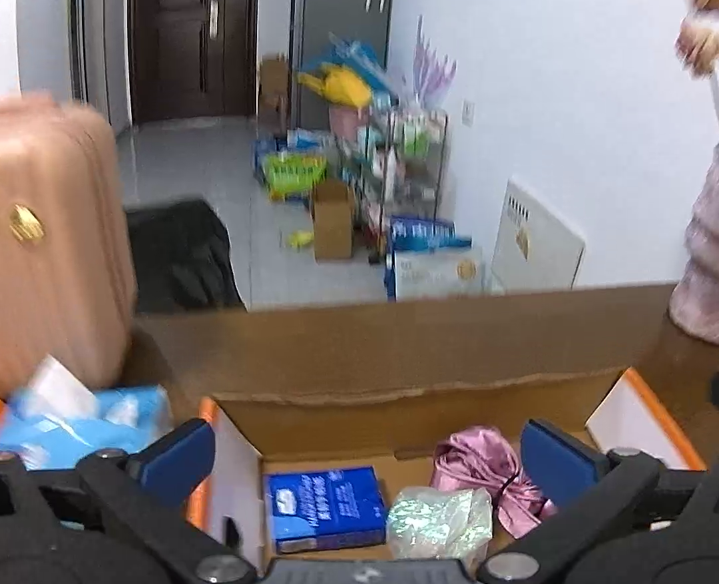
deeper object, the spot at pixel <610, 216> vs the spot at pixel <269, 100>: spot at pixel <269, 100>
greater camera distance (the spot at pixel <12, 116>, the spot at pixel <441, 171>): spot at pixel <441, 171>
closer: the spot at pixel <276, 196> or the spot at pixel <66, 228>: spot at pixel <66, 228>
the spot at pixel <12, 116> / the spot at pixel <66, 228> distance (cm): 11
the spot at pixel <269, 411> depth from viewpoint (cm): 33
